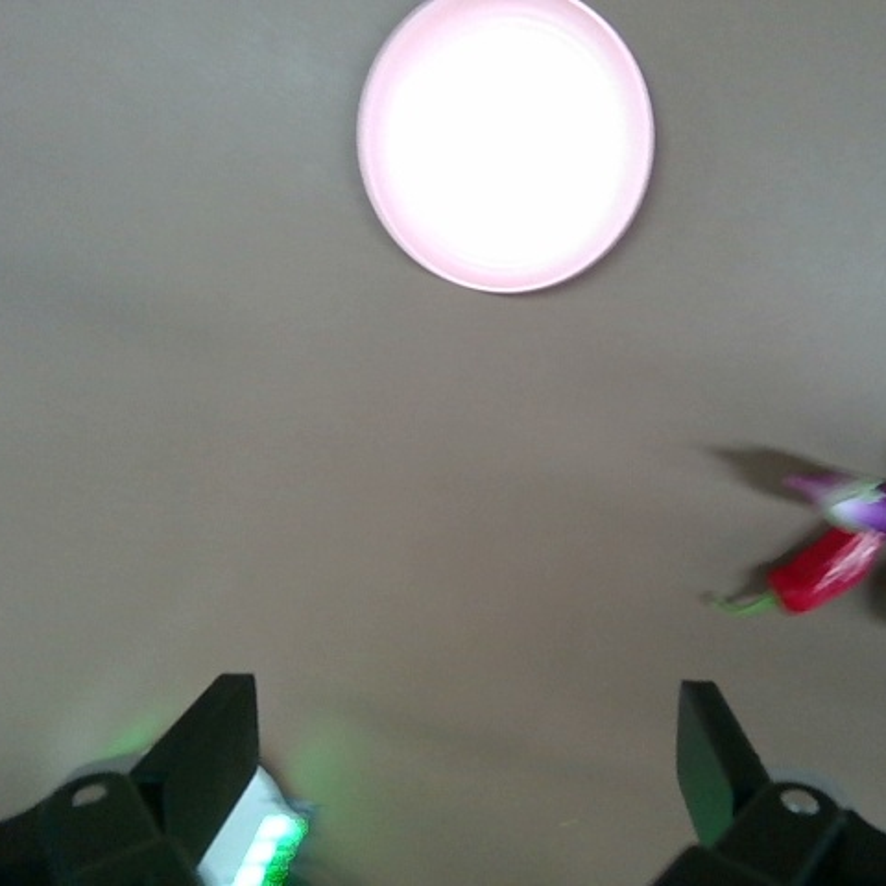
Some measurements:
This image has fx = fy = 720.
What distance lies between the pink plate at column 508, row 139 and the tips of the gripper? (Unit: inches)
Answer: 17.2 inches
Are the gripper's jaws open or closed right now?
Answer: The gripper is open, with a wide gap between its two black jaws.
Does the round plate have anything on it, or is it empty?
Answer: It looks empty.
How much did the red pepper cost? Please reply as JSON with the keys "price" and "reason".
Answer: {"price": null, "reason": "The photo doesn't show what the red pepper cost."}
